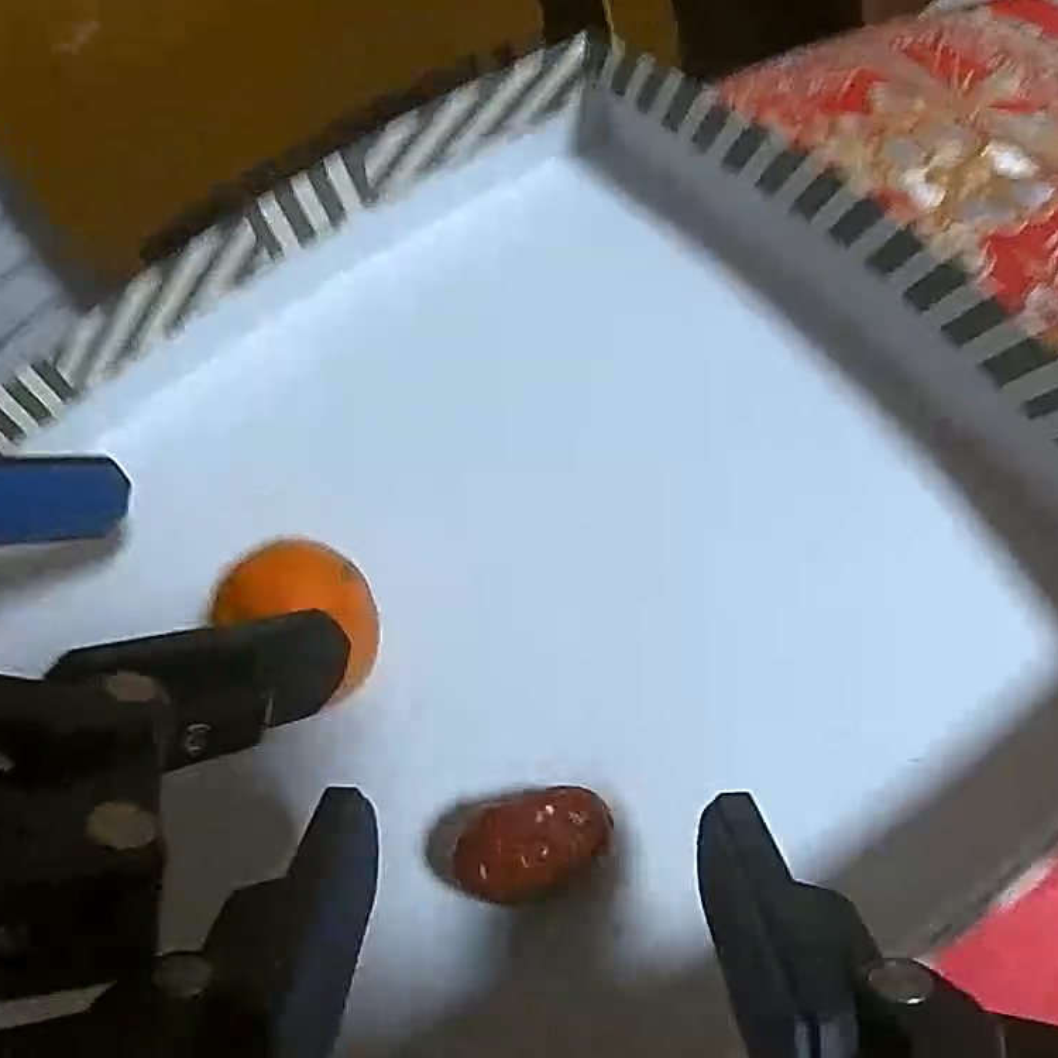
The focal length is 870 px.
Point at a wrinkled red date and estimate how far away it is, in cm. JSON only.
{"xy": [518, 847], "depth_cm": 14.0}
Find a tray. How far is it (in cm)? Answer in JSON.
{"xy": [698, 484], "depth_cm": 17.8}
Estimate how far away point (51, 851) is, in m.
0.07
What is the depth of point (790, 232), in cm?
18.6
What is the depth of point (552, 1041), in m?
0.14
